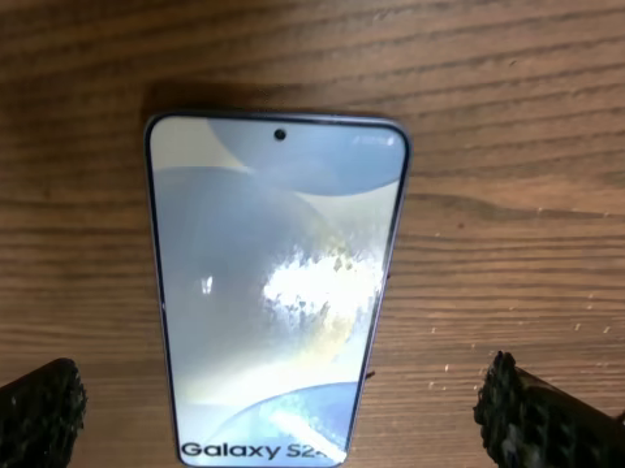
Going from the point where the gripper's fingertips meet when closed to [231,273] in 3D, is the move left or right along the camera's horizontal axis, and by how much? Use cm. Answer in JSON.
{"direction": "left", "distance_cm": 2.1}

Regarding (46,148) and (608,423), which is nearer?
(608,423)

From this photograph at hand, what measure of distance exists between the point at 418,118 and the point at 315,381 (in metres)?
0.105

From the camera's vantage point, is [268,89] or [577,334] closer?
[268,89]

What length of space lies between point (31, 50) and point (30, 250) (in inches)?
2.50

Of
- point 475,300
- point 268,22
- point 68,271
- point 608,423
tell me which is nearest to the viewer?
point 608,423

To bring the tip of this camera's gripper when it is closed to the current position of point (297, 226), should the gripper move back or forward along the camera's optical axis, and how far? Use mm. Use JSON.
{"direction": "forward", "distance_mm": 37}

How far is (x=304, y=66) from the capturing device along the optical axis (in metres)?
0.115

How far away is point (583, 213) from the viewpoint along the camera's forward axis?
14.6cm

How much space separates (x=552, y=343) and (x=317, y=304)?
0.331 ft

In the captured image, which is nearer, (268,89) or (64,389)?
(64,389)

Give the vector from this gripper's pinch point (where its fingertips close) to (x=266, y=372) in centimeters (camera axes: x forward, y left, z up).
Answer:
(6.7, 1.2, -1.9)

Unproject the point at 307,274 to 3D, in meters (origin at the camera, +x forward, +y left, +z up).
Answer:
(0.142, 0.002, -0.014)

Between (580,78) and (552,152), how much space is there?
0.022 m

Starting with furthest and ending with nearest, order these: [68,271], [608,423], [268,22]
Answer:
[68,271]
[268,22]
[608,423]

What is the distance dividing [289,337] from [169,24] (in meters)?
0.107

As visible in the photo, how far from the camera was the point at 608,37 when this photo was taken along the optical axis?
11.9 centimetres

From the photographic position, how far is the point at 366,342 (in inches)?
6.32

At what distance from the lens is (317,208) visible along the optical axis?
0.423 ft

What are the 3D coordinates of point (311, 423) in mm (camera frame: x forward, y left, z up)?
(178, 0, -80)

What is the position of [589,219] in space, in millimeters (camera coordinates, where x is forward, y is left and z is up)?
(147, -94, 5)

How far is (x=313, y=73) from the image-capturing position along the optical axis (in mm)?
116

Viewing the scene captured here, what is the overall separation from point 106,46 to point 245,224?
6.1 cm

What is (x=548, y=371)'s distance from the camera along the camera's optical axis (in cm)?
18.3

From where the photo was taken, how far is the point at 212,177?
0.399 feet

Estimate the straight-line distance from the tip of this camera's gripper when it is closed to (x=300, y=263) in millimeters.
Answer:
51

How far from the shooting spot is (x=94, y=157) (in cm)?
12.1
